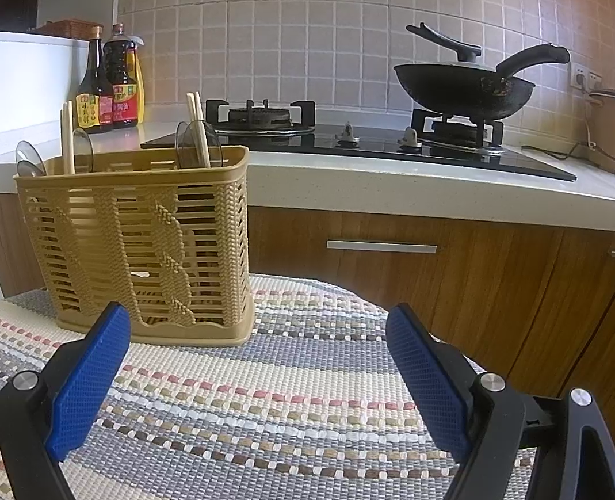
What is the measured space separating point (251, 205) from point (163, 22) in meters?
0.798

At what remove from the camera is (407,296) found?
0.486 meters

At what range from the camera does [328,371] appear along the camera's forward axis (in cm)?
25.6

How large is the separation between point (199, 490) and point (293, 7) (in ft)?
3.355

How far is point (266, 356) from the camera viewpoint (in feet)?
0.879

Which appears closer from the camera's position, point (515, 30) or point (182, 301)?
point (182, 301)

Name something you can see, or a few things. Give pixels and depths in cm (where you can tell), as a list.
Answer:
- black gas hob (354, 142): 50.8 cm
- striped woven mat (262, 418): 21.3 cm
- clear spoon (30, 162)
- tan plastic utensil basket (142, 245): 22.9 cm
- white kitchen counter (377, 182): 39.7 cm
- black wok (463, 84): 54.2 cm

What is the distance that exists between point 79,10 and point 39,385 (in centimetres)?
121.7

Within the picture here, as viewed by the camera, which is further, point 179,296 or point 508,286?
point 508,286

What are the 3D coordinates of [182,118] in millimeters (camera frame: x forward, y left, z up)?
(920, 356, 378)

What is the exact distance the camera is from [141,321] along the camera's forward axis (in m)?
0.259

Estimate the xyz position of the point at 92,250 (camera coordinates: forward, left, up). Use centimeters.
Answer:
(22.8, 15.8, -0.3)

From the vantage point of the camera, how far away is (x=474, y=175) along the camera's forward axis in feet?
1.397

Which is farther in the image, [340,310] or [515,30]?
[515,30]

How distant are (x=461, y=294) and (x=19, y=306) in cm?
56.5

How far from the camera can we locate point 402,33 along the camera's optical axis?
82.5cm

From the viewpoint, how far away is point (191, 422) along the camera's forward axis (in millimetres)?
204

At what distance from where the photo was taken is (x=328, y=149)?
0.486 metres
